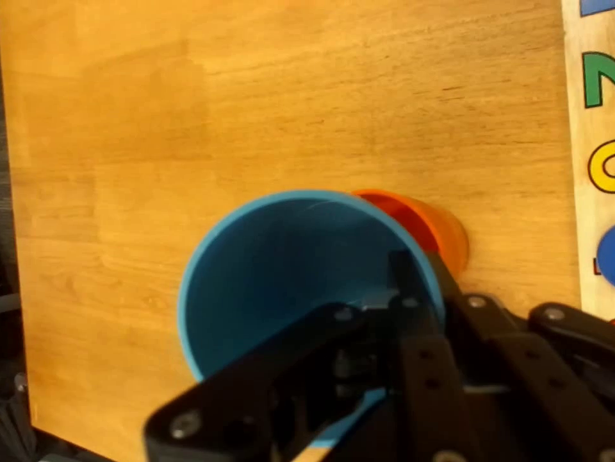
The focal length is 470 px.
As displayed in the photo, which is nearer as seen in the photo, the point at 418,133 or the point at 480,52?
the point at 480,52

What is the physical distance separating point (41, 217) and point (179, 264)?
218mm

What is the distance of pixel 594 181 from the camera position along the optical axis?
23.3cm

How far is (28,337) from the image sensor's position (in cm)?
58.0

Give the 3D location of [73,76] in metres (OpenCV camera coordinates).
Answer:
(-0.230, -0.152, 0.481)

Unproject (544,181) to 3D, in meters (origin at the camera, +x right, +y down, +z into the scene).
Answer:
(0.133, -0.028, 0.255)

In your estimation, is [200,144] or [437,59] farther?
[200,144]

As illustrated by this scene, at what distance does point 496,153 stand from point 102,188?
372 millimetres

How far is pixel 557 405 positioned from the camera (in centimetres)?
7.9

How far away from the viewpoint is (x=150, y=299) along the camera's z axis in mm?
450

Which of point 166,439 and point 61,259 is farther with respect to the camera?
point 61,259

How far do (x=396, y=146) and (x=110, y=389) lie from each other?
39.2 centimetres

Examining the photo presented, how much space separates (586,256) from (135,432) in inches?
17.40

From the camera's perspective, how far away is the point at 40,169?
0.530 meters

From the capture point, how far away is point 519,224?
0.867 feet

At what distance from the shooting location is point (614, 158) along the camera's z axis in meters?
0.227

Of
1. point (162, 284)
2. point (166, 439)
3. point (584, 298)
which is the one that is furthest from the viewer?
point (162, 284)

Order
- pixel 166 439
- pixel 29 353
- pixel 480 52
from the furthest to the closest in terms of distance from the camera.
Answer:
pixel 29 353, pixel 480 52, pixel 166 439

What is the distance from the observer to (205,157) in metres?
0.395

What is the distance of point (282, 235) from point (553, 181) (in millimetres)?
157

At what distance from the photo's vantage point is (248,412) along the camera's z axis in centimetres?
8.7

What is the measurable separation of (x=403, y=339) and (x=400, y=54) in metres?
0.240

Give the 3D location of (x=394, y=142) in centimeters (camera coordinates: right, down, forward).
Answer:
(5.7, -5.7, 30.2)
